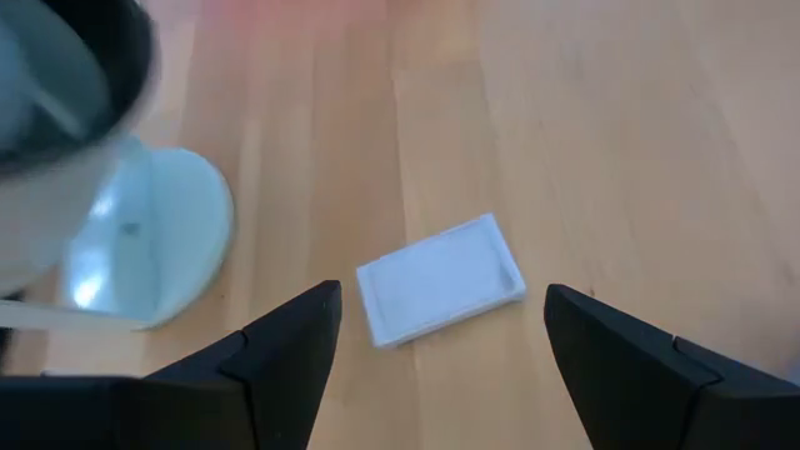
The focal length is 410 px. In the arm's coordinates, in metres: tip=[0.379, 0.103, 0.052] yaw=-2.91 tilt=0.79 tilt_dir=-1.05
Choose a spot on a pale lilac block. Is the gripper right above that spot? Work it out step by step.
Pale lilac block: pixel (440, 280)
Where the gripper would land: (471, 333)
Offset right in the image: about -0.009 m
Offset up in the image: about 0.019 m
Image right, in the arm's axes = (cos(yaw), sin(yaw)) = (cos(-2.91), sin(-2.91)) = (-0.973, -0.230)
Image up, in the arm's axes = (-sin(yaw), cos(yaw)) = (0.230, -0.973)
Move = offset right * image right + offset up * image up = -0.009 * (-0.973, -0.230) + 0.019 * (0.230, -0.973) = (0.013, -0.016) m
New position = tip + move = (0.379, 0.103) + (0.013, -0.016) = (0.392, 0.087) m
Distance to move = sqrt(0.013^2 + (-0.016)^2) = 0.021 m
Lined up (within 0.02 m)? 0.021 >= 0.02, so no
